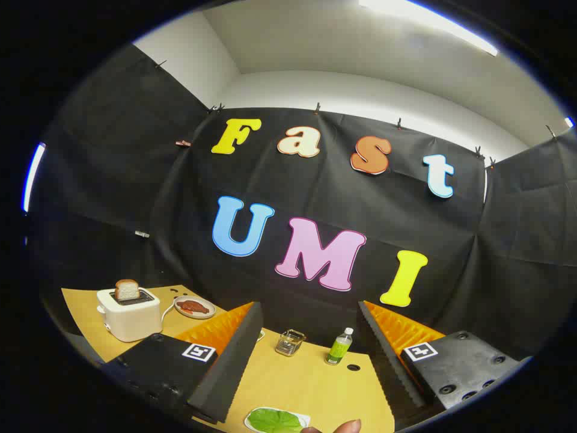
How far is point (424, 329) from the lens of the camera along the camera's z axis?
0.241ft

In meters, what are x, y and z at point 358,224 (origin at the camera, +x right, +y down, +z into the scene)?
(0.301, 0.039, 0.811)

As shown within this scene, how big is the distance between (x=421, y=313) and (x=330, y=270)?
20.15 inches

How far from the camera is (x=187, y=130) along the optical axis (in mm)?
1170

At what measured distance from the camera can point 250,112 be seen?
1158 millimetres

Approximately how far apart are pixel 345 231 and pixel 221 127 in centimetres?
112.5

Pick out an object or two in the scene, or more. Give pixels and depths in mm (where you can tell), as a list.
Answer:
- leafy greens (271, 420)
- small white tray (300, 417)
- toaster (128, 313)
- plate (195, 307): 723 mm
- desk (309, 385)

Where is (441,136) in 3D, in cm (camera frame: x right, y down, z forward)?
(87.7, -56.6, 81.1)

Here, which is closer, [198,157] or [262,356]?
[262,356]

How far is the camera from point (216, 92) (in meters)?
1.33

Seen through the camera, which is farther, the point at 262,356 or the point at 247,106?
the point at 247,106

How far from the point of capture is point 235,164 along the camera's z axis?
41.40 inches

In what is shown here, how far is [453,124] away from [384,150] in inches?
25.72

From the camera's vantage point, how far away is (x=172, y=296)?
2.529 feet

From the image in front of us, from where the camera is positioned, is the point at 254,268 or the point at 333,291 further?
the point at 254,268

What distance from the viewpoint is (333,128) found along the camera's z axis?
96.7cm

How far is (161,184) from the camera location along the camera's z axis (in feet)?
3.54

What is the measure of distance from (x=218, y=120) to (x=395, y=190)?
1.28 metres
